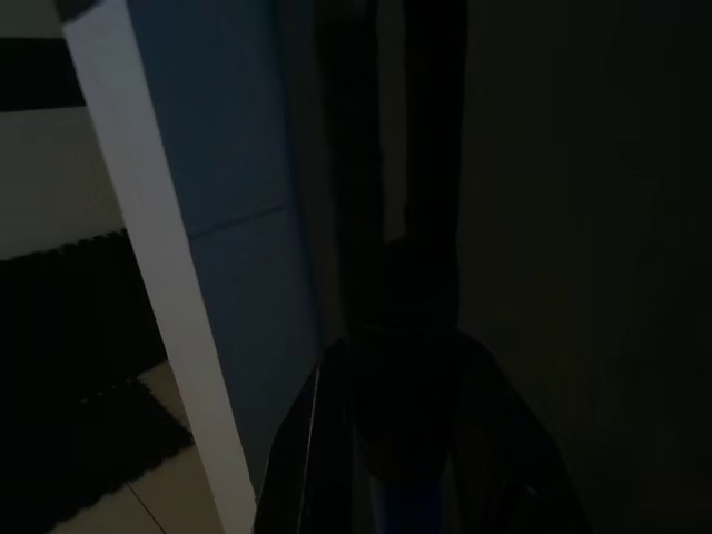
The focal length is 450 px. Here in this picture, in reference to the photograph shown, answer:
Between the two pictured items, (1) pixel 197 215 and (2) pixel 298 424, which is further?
(1) pixel 197 215

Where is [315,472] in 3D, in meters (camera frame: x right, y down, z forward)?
(-0.006, 0.030, 0.064)

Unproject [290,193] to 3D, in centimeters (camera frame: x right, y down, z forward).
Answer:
(-6.7, -7.3, 45.4)

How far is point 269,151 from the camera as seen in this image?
1.396 feet

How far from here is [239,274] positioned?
0.434m

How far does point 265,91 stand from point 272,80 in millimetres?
13

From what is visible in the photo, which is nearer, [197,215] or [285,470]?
[285,470]

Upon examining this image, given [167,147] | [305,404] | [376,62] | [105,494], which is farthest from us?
[105,494]

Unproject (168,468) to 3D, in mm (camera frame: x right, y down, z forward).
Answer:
(-406, 442, 960)

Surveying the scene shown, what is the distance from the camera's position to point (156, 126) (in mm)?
351

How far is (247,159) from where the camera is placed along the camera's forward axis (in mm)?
411

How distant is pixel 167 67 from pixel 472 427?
365 millimetres

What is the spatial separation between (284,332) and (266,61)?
273 millimetres

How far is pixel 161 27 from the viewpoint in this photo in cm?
33.6

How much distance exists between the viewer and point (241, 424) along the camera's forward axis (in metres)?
0.484

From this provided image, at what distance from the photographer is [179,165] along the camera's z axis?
370 mm

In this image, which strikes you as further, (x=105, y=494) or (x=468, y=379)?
(x=105, y=494)

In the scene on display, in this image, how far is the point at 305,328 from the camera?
0.512 meters

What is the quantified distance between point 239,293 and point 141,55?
220mm

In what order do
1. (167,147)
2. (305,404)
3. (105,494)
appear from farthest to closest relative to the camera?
(105,494) → (167,147) → (305,404)

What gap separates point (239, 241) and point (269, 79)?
6.02 inches

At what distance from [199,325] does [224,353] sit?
0.121 ft

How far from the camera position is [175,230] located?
39.9 centimetres
